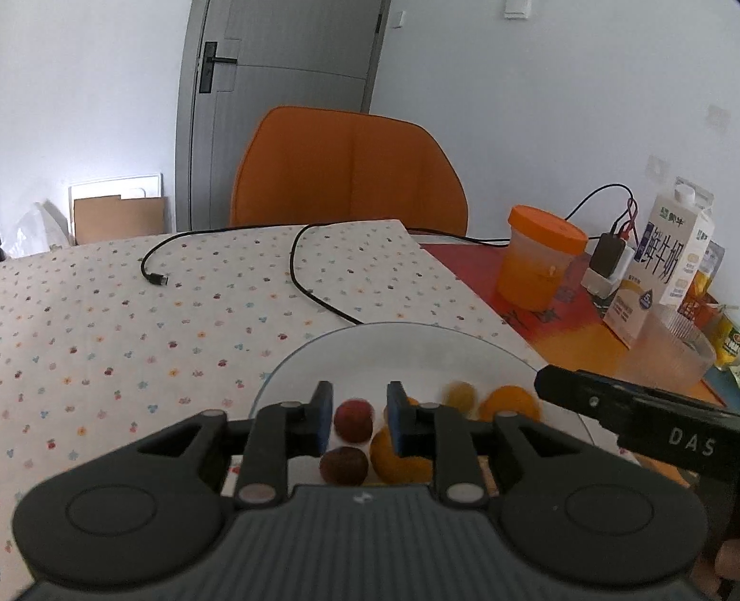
Query: Is point x=382, y=370 less than 30 cm from the camera? (yes/no)
Result: Yes.
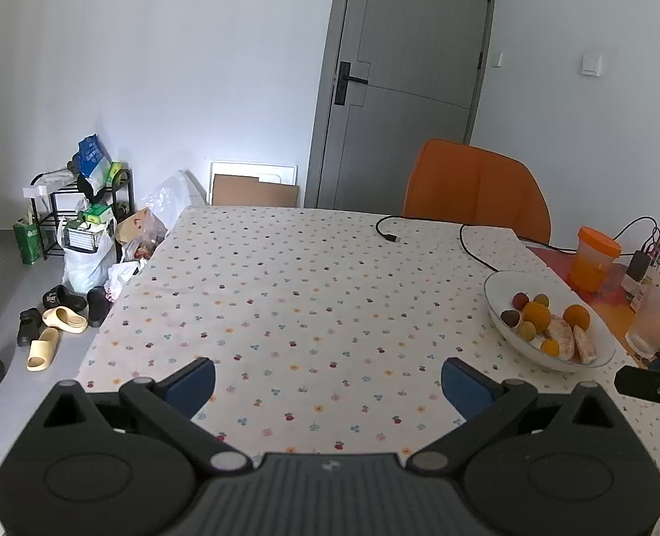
Query: Is point x=46, y=240 less than 90 cm from the camera? (yes/no)
Result: No.
